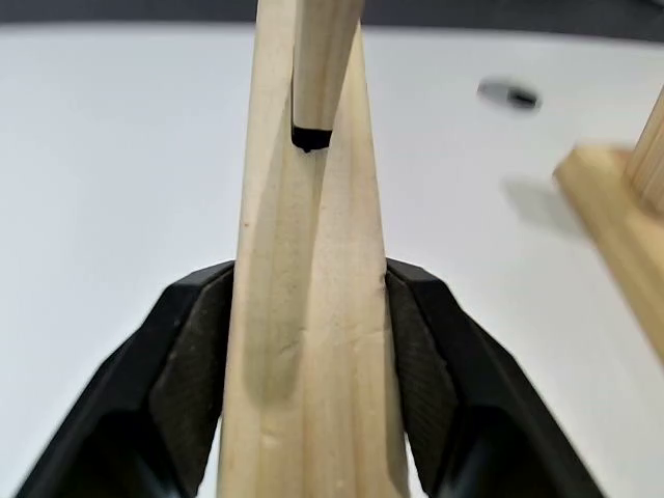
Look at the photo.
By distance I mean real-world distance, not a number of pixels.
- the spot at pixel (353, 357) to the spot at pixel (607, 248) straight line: 9.5 in
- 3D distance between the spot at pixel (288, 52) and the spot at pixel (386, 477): 5.3 in
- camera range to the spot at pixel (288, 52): 4.5 in
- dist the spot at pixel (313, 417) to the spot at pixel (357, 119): 3.6 in
